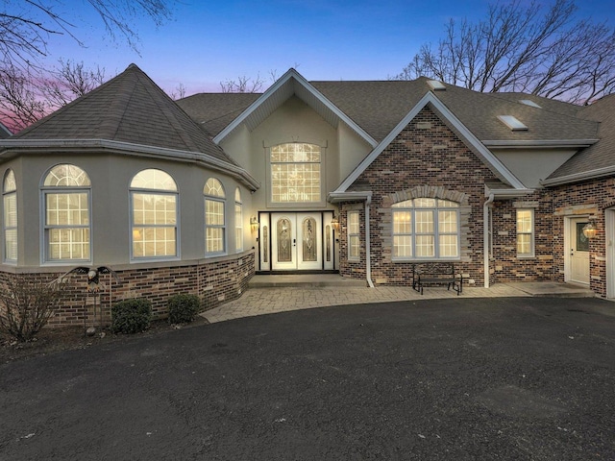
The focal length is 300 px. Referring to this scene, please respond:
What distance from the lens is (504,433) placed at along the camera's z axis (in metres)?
2.98

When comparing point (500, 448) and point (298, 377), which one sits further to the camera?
point (298, 377)

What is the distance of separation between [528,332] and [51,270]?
32.6 ft

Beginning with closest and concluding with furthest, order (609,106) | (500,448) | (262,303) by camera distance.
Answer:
(500,448), (262,303), (609,106)

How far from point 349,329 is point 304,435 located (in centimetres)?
338

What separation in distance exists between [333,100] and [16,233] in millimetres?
12509

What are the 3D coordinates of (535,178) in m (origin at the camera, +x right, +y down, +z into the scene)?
(8.42, -1.93, 11.25)

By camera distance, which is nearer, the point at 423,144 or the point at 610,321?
the point at 610,321

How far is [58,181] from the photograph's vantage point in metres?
6.71

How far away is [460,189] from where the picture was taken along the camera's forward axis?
10.3m

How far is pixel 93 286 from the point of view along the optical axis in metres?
6.19

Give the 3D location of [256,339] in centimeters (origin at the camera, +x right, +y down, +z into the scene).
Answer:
(-97, 206, 575)

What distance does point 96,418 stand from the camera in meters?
3.30

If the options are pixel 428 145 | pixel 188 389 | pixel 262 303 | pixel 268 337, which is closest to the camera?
pixel 188 389

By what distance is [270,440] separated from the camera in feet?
9.54

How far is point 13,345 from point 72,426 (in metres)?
3.72

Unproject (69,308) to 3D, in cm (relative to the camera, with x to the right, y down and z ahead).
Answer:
(-512, 169, 656)

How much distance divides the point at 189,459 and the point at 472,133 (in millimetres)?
11687

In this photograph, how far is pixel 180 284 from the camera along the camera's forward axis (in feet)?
24.1

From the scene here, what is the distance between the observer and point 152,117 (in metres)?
7.88

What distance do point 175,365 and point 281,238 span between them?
319 inches

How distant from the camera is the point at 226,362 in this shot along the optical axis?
4723mm
